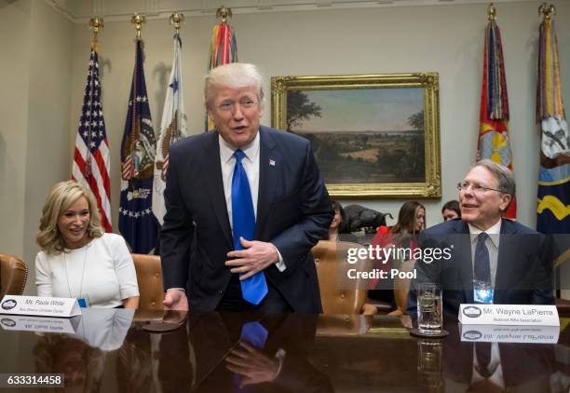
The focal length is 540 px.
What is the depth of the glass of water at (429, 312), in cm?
150.6
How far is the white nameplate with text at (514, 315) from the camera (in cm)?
155.1
